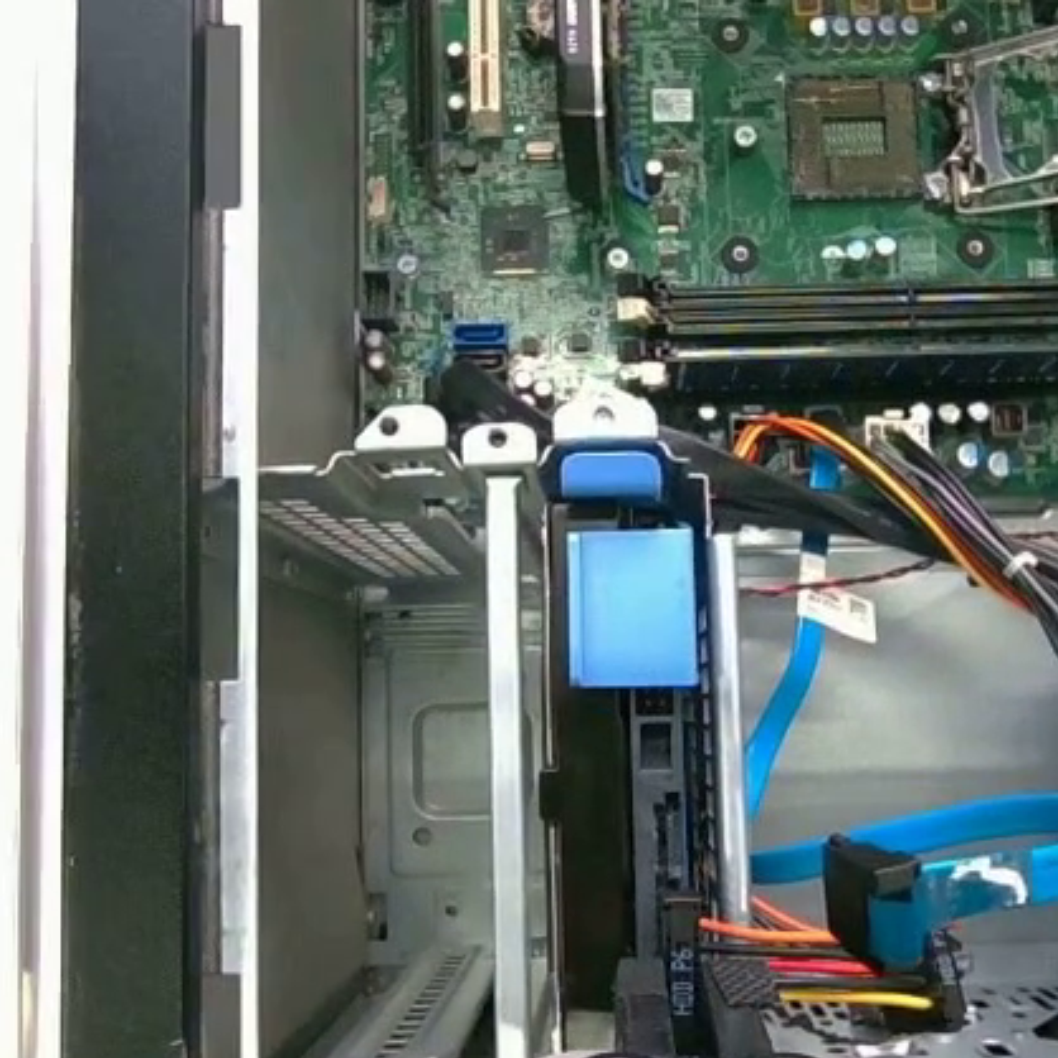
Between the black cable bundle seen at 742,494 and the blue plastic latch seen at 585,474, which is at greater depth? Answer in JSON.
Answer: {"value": "black cable bundle"}
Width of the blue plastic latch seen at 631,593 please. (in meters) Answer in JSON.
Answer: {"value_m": 0.020}
